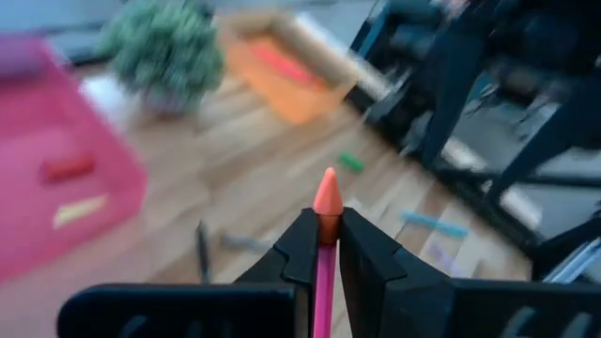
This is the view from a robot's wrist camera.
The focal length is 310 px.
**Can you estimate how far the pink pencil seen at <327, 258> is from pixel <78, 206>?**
Around 33.7 centimetres

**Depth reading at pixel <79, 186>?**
Around 34.4 centimetres

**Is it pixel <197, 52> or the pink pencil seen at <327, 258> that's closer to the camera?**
The pink pencil seen at <327, 258>

